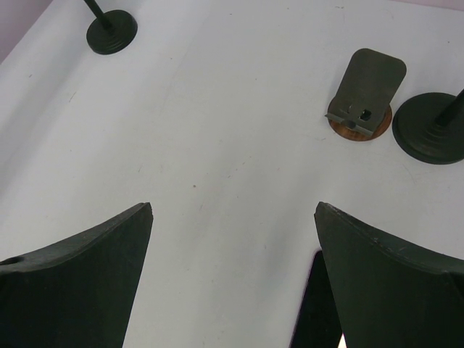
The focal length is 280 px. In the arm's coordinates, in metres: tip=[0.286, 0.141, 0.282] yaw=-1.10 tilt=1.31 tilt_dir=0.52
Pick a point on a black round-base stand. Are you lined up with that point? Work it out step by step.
Black round-base stand: at (429, 121)
Where the gripper would land if lowered vertically: (271, 265)
Offset right in the image ≈ 0.236 m
Offset up in the image ≈ 0.187 m
Image right, in the arm's axes = (cos(yaw), sin(yaw)) = (cos(-1.10), sin(-1.10)) = (0.454, -0.891)
Image up, in the arm's axes = (-sin(yaw), cos(yaw)) = (0.891, 0.454)
Move = offset right × image right + offset up × image up = 0.236 × (0.454, -0.891) + 0.187 × (0.891, 0.454) = (0.274, -0.125) m
New position = tip + move = (0.286, 0.141) + (0.274, -0.125) = (0.560, 0.016) m
Distance to move = √(0.274² + (-0.125)²) = 0.301 m
Lined up (within 0.02 m)? 0.301 ≥ 0.02, so no
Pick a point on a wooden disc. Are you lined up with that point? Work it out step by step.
Wooden disc: at (341, 130)
Where the gripper would land if lowered vertically: (271, 265)
Offset right in the image ≈ 0.118 m
Offset up in the image ≈ 0.196 m
Image right, in the arm's axes = (cos(yaw), sin(yaw)) = (cos(-1.10), sin(-1.10)) = (0.454, -0.891)
Image up, in the arm's axes = (-sin(yaw), cos(yaw)) = (0.891, 0.454)
Move = offset right × image right + offset up × image up = 0.118 × (0.454, -0.891) + 0.196 × (0.891, 0.454) = (0.228, -0.016) m
New position = tip + move = (0.286, 0.141) + (0.228, -0.016) = (0.514, 0.125) m
Distance to move = √(0.228² + (-0.016)²) = 0.229 m
Lined up (within 0.02 m)? 0.229 ≥ 0.02, so no
